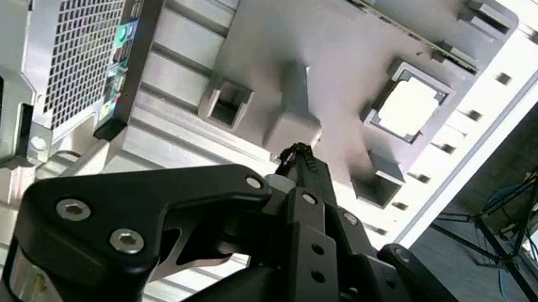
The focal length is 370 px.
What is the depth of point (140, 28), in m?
0.31
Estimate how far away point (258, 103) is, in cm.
35.5
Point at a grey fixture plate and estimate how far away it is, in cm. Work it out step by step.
Pixel: (285, 23)
Edge pixels: (239, 7), (456, 105)
Span in pixels = √((456 - 239)² + (105 - 7)²) = 238 px
Actual span ≈ 21.6 cm
Depth = focal length × actual span / span in pixels = 370 × 21.6 / 238 = 33.6 cm
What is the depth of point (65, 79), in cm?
23.1
